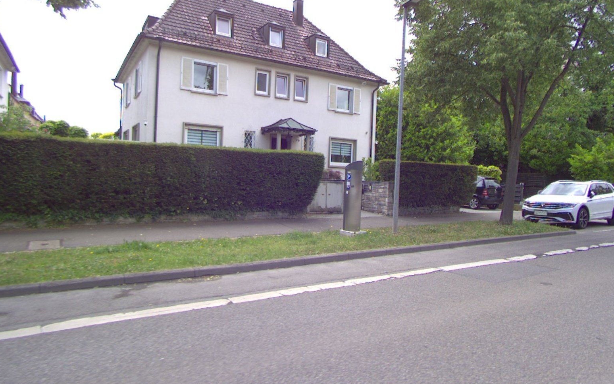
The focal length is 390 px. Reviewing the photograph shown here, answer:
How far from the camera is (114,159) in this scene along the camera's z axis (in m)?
9.17

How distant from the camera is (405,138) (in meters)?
25.4

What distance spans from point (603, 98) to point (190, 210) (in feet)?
91.1

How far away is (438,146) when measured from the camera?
77.6 feet

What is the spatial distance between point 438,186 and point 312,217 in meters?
6.03

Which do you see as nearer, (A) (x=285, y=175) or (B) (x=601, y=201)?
(A) (x=285, y=175)

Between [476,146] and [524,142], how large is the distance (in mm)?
3060

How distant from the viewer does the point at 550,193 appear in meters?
14.8

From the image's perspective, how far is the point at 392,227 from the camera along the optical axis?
10705 mm

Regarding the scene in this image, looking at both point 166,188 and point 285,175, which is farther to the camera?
point 285,175

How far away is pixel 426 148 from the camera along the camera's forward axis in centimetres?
2449

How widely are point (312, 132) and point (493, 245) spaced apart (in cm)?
1297

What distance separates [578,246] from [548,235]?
1519 millimetres

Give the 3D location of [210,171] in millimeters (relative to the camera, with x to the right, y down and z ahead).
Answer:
(-2622, -525, 10408)

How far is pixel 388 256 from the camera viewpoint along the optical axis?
7778 mm

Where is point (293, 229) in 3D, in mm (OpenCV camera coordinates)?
(-333, 859, 9419)

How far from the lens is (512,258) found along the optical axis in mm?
7940

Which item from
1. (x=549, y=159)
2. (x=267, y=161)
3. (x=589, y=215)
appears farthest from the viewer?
(x=549, y=159)

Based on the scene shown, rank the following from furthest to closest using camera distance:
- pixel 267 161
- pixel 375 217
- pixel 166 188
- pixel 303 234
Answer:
pixel 375 217, pixel 267 161, pixel 166 188, pixel 303 234

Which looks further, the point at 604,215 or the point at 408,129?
the point at 408,129

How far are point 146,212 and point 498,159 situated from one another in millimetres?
24838

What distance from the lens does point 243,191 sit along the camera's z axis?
1124 centimetres

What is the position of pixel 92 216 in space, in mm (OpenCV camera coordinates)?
(-5254, 585, 9309)
